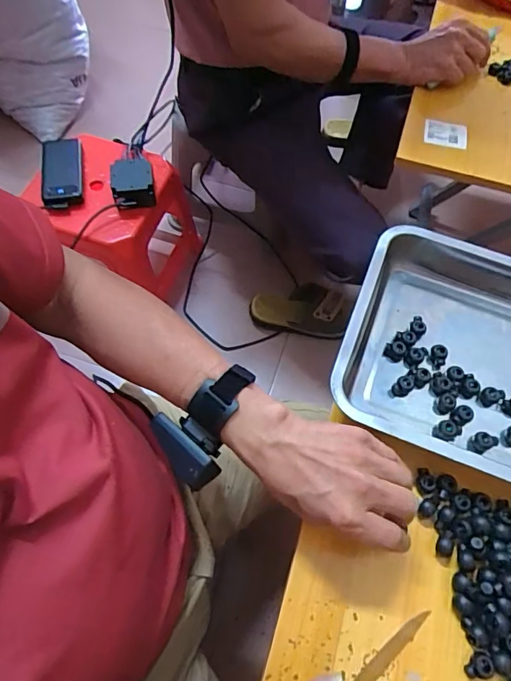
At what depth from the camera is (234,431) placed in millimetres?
375

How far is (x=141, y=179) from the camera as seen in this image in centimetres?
83.5

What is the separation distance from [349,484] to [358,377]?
0.165 metres

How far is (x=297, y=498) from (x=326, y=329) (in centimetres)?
70.3

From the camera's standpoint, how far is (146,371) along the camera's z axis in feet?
1.306

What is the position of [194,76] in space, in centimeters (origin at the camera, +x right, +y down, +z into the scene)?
(-10.8, -46.9, 81.8)

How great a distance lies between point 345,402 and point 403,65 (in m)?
0.547

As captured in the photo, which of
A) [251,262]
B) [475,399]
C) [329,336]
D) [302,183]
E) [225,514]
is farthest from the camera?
[251,262]

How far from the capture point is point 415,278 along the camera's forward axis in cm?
53.7

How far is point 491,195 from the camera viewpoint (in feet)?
3.963

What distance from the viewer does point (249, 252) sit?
45.29 inches

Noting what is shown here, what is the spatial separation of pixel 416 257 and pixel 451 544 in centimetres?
30.0

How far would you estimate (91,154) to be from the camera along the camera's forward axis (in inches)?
36.33

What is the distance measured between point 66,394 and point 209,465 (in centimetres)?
12.8

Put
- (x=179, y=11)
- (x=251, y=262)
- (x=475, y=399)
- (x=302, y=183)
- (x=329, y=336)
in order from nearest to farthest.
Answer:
1. (x=475, y=399)
2. (x=179, y=11)
3. (x=302, y=183)
4. (x=329, y=336)
5. (x=251, y=262)

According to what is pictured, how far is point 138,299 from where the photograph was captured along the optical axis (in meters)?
0.408

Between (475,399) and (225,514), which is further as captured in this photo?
(225,514)

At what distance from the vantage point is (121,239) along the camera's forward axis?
0.867 metres

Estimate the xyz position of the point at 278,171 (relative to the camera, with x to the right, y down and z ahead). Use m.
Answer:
(0.042, -0.302, 0.825)

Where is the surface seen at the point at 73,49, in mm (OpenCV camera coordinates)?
(-493, -788, 1250)

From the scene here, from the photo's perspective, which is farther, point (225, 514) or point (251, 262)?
point (251, 262)

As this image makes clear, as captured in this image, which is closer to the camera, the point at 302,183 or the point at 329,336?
the point at 302,183

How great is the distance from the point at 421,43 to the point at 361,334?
481mm
